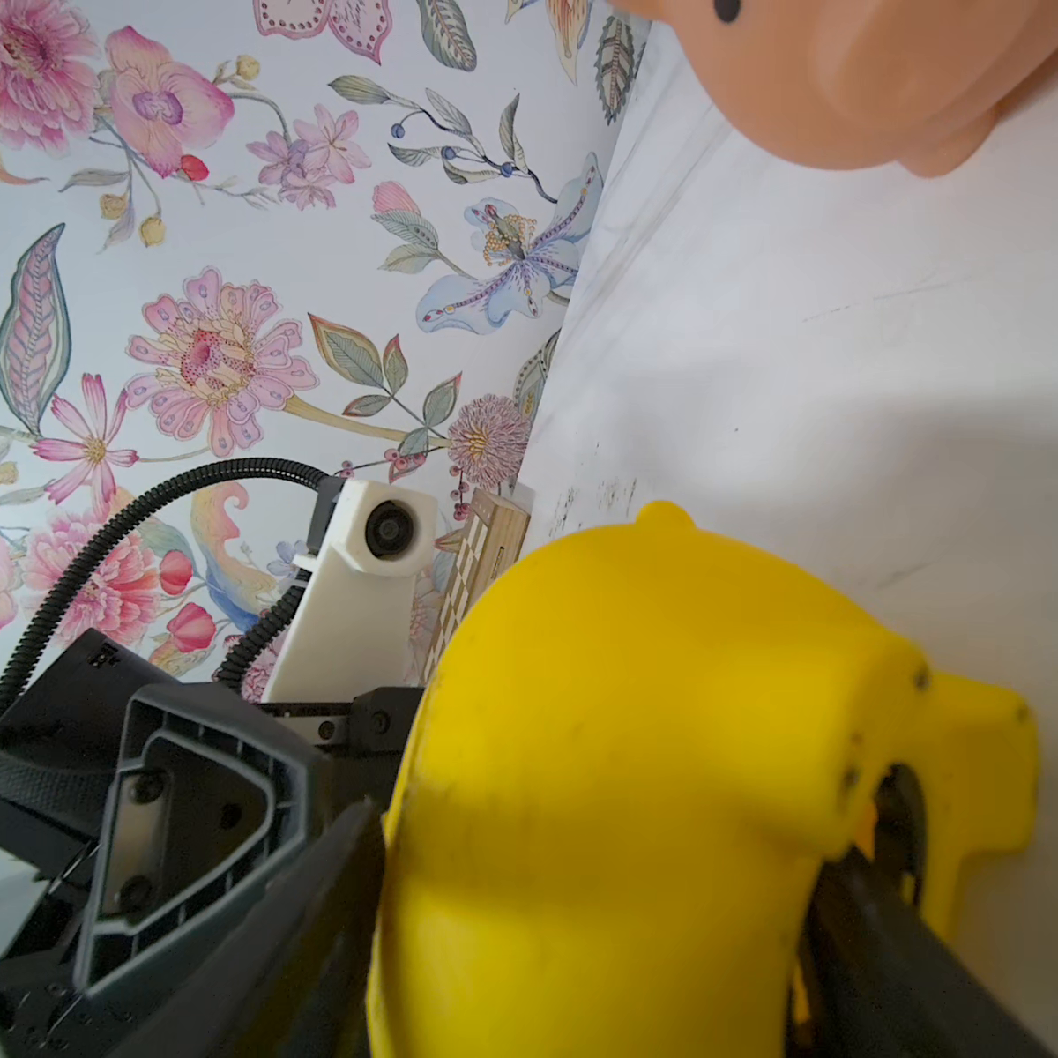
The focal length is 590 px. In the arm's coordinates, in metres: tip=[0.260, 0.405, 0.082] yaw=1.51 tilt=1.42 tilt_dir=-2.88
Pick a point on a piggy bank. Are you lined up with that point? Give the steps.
Piggy bank: at (850, 82)
Spot straight below the gripper: (584, 845)
Gap right in the picture ≈ 0.088 m
Gap up in the picture ≈ 0.111 m
Picture right, in the arm's axes = (cos(yaw), sin(yaw)) = (cos(1.51), sin(1.51)) = (0.061, 0.998)
Picture up, in the arm's axes = (-sin(yaw), cos(yaw)) = (-0.998, 0.061)
Move = gap right · picture right + gap up · picture up = 0.088 · (0.061, 0.998) + 0.111 · (-0.998, 0.061) = (-0.105, 0.095) m
New position = tip + move = (0.260, 0.405) + (-0.105, 0.095) = (0.155, 0.500) m
Length of the move = √((-0.105)² + 0.095²) = 0.142 m
Lined up (within 0.02 m)? 0.142 ≥ 0.02, so no
